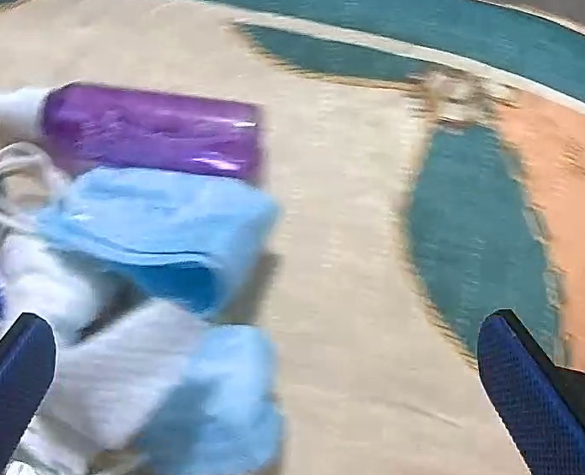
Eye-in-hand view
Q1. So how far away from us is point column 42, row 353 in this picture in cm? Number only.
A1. 10.3

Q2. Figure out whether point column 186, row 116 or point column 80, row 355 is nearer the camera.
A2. point column 80, row 355

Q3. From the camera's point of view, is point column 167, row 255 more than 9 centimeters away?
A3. yes

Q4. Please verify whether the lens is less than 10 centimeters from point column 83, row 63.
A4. no

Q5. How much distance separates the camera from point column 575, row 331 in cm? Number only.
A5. 19.5

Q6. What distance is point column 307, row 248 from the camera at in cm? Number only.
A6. 20.6

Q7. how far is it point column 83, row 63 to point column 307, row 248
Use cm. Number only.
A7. 13.4

